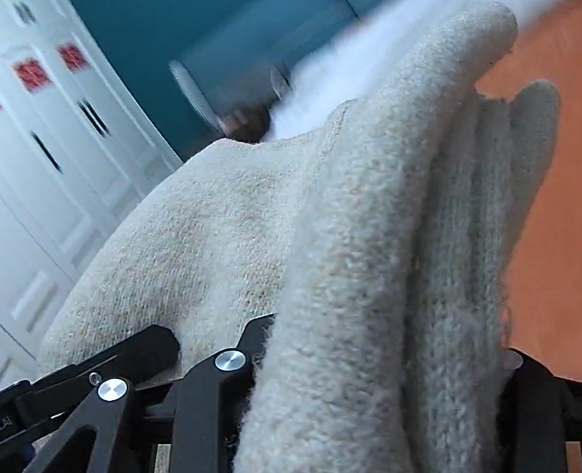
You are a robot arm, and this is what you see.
Where along the depth axis is the point at (x=87, y=76), counting from the camera (meters)?
Answer:
2.10 m
Check whether the distance from the camera to the point at (x=85, y=213) exceeds 1 m. (yes/no)
Answer:
yes
Which is farther from the spot the photo was taken from, the point at (x=387, y=357) or the point at (x=261, y=53)?
Answer:
the point at (x=261, y=53)
Give the 3D distance separating the point at (x=542, y=6) and the point at (x=104, y=189). Give it in meters.
Answer:
2.16 m
Nearer to camera: the point at (x=104, y=189), or the point at (x=542, y=6)?
Answer:
the point at (x=542, y=6)
How far does the point at (x=85, y=213) sit from the point at (x=387, y=357) (meters)?
Answer:
2.07 m
Give the depth of the point at (x=184, y=99) relative to the camera. Give it in meters.
Answer:
2.21 m
So how far is the point at (x=261, y=53) from the point at (x=184, y=99) (meters)?
Answer:
0.60 m
